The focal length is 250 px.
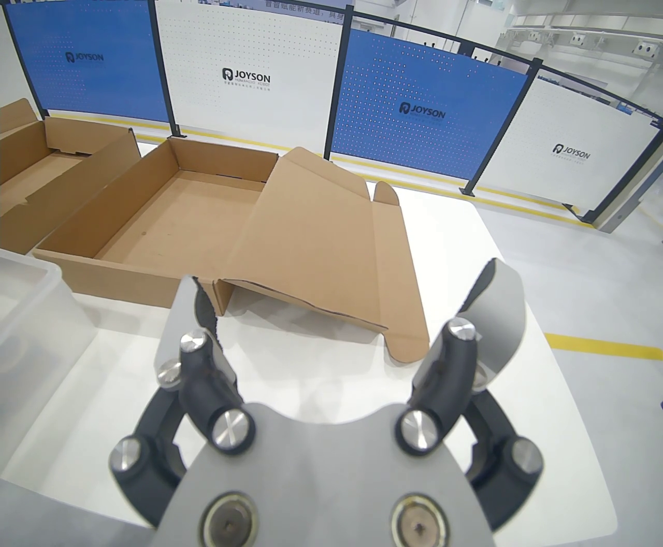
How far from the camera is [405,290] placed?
371 millimetres

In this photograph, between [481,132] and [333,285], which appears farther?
[481,132]

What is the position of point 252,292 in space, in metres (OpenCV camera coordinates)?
(-0.105, 0.039, 0.332)

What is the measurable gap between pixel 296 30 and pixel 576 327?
276.9cm

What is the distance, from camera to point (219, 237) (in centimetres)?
38.8

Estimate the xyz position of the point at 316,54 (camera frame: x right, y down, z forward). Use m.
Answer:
(-0.109, -1.625, 1.847)

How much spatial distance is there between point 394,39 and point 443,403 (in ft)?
7.905

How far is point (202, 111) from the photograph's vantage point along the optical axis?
2.215 meters

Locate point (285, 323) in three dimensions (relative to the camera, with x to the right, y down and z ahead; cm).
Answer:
(-5.7, 7.4, 30.9)

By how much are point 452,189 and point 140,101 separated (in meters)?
3.084

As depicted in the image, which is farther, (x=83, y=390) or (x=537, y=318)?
(x=537, y=318)

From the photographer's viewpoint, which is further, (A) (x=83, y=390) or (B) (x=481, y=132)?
(B) (x=481, y=132)

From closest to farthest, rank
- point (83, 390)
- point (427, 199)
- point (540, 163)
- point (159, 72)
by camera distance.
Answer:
point (83, 390), point (427, 199), point (159, 72), point (540, 163)

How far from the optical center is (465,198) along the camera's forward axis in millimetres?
2342

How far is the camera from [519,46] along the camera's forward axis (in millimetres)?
2394

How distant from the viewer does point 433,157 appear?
7.626 ft

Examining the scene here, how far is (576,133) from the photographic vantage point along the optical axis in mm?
1963

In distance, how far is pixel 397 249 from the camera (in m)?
0.431

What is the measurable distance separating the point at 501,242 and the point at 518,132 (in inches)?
40.26

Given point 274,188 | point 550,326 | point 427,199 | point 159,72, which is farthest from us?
point 159,72

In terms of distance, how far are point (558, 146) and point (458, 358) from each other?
3002 millimetres

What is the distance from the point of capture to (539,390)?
0.977 feet

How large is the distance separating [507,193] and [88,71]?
13.724ft
